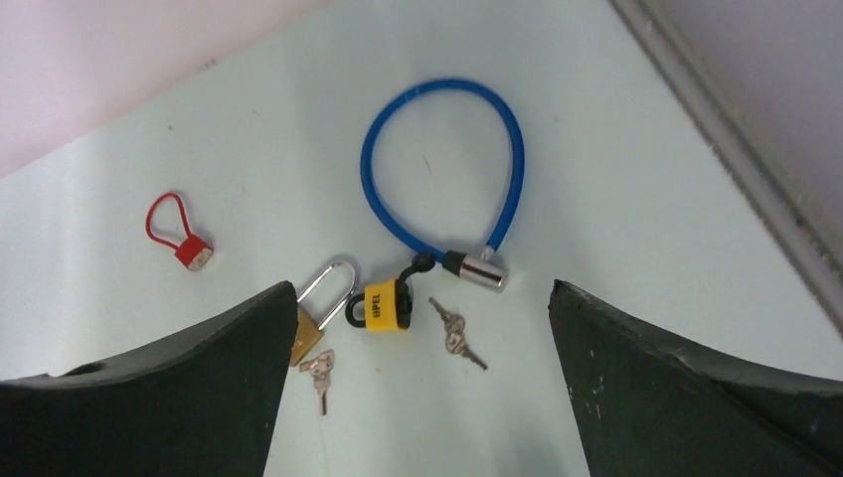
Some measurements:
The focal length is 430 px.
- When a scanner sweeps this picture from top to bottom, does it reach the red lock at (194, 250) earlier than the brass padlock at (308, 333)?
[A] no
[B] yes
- [B]
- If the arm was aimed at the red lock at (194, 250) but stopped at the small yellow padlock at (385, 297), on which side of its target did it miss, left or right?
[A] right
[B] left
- [A]
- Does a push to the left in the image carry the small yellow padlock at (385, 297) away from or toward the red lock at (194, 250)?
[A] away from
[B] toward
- [B]
